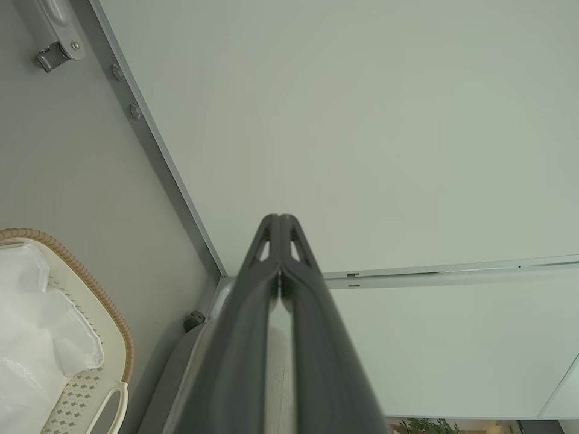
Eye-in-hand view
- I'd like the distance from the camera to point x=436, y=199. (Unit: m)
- 0.718 m or so.
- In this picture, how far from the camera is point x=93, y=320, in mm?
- Looks like 426 mm.
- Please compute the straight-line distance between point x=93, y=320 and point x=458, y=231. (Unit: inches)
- I get 31.9 in.
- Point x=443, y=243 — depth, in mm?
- Looks like 799 mm.
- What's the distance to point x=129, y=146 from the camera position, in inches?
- It's 26.6 in away.
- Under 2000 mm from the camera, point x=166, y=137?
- yes
